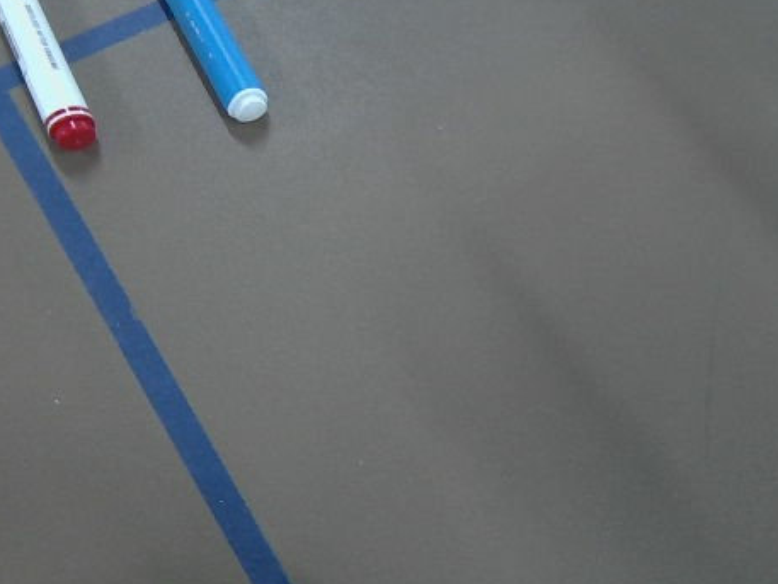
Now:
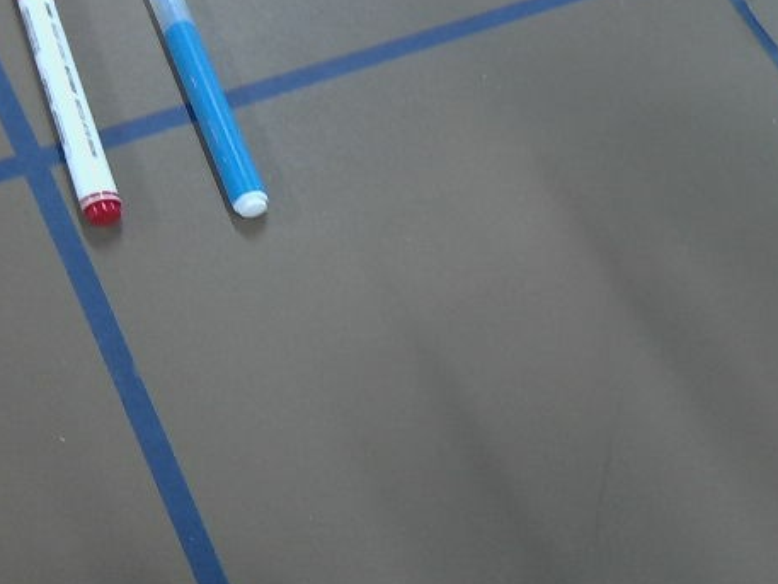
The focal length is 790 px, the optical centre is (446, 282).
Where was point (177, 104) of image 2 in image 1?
[150, 2]
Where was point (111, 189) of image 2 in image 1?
[79, 104]
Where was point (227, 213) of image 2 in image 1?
[221, 119]
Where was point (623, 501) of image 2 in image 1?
[735, 409]
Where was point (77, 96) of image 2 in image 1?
[27, 1]
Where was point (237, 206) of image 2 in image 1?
[232, 109]
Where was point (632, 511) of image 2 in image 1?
[747, 420]
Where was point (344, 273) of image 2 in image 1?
[368, 175]
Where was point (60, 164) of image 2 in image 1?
[19, 85]
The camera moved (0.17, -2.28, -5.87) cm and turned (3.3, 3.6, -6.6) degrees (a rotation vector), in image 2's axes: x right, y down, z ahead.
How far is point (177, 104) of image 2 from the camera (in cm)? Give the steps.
In image 1: (150, 2)
Lens distortion: small
Corrected for the turn = (150, 2) rotated by (-3.3, -3.6, 6.6) degrees = (131, 11)
Shift in y = 11 - 104 = -93 px
Pixels from centre = 11 - 282 = -271 px
Depth = (focal length × move down - pixels from centre × move ahead) / shift = (790 × (-2.28) - (-271) × (-5.87)) / (-93) = (-1801.2 - 1590.77) / (-93) = -3391.97 / (-93) = 36.5 cm
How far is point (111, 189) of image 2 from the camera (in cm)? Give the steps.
In image 1: (79, 104)
Lens distortion: small
Corrected for the turn = (79, 104) rotated by (-3.3, -3.6, 6.6) degrees = (43, 102)
Shift in y = 102 - 189 = -87 px
Pixels from centre = 102 - 282 = -180 px
Depth = (focal length × move down - pixels from centre × move ahead) / shift = (790 × (-2.28) - (-180) × (-5.87)) / (-87) = (-1801.2 - 1056.6) / (-87) = -2857.8 / (-87) = 32.8 cm
